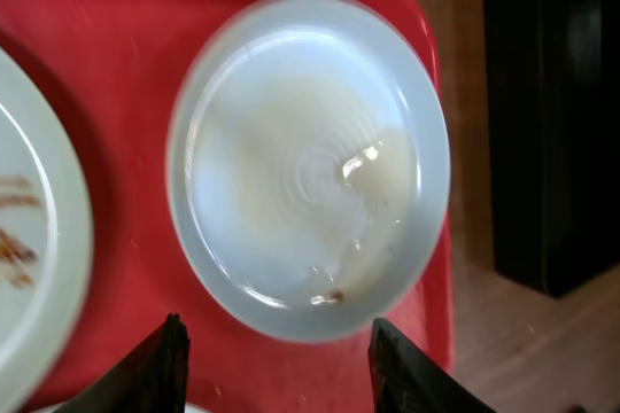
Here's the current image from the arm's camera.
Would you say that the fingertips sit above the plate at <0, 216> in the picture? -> No.
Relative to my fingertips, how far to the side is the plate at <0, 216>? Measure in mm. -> 112 mm left, approximately.
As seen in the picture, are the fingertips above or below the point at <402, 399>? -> The fingertips appear above the point at <402, 399> in the picture.
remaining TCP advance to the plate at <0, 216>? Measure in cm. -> Close to 6.2 cm.
